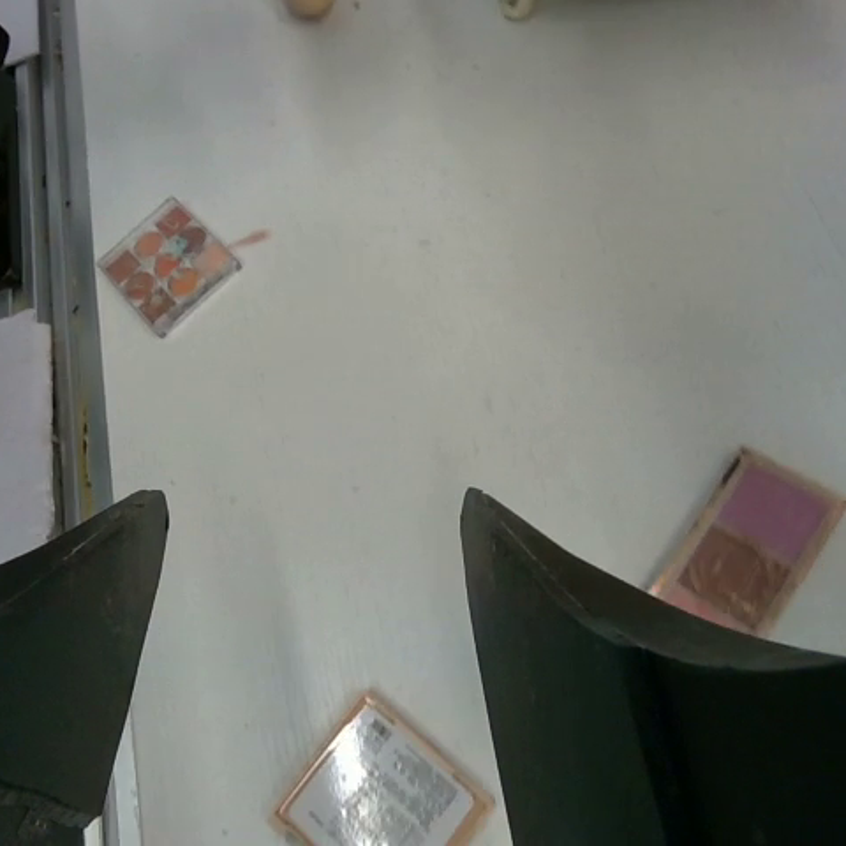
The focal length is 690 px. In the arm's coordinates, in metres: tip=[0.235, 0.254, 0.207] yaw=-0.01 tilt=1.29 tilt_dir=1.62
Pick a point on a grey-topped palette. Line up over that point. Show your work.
Grey-topped palette: at (381, 788)
Spot straight below the gripper: (420, 623)
Error right in the picture ≈ -0.018 m
Error up in the picture ≈ -0.068 m
Picture right, in the arm's axes = (cos(yaw), sin(yaw)) = (cos(-0.01), sin(-0.01)) = (1.000, -0.010)
Picture up, in the arm's axes = (-sin(yaw), cos(yaw)) = (0.010, 1.000)
Move = error right × picture right + error up × picture up = -0.018 × (1.000, -0.010) + (-0.068) × (0.010, 1.000) = (-0.019, -0.068) m
Goal = tip + move = (0.235, 0.254) + (-0.019, -0.068) = (0.216, 0.186) m
Length of the move = √((-0.019)² + (-0.068)²) = 0.071 m
Lined up before moving (within 0.02 m)? 0.071 ≥ 0.02, so no
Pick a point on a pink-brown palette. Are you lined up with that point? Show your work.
Pink-brown palette: at (748, 538)
Spot straight below the gripper: (420, 623)
Error right in the picture ≈ 0.143 m
Error up in the picture ≈ 0.029 m
Picture right, in the arm's axes = (cos(yaw), sin(yaw)) = (cos(-0.01), sin(-0.01)) = (1.000, -0.010)
Picture up, in the arm's axes = (-sin(yaw), cos(yaw)) = (0.010, 1.000)
Move = error right × picture right + error up × picture up = 0.143 × (1.000, -0.010) + 0.029 × (0.010, 1.000) = (0.143, 0.028) m
Goal = tip + move = (0.235, 0.254) + (0.143, 0.028) = (0.378, 0.282) m
Length of the move = √(0.143² + 0.028²) = 0.146 m
Lined up (within 0.02 m)? 0.146 ≥ 0.02, so no
